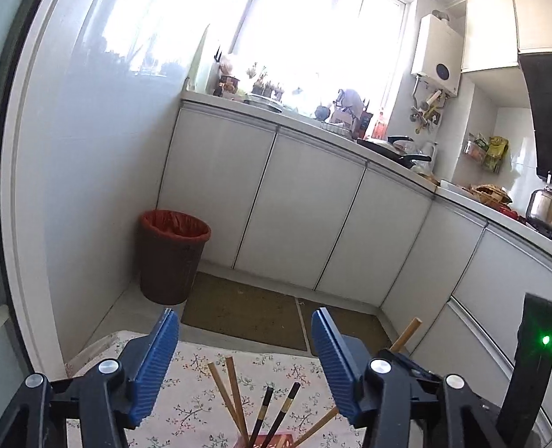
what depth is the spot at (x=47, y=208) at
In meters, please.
0.352

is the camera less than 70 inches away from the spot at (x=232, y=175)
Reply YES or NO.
YES

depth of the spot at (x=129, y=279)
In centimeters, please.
94.3

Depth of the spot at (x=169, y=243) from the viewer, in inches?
32.4

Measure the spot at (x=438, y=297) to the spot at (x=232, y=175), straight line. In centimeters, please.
97.8

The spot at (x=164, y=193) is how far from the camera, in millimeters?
1056

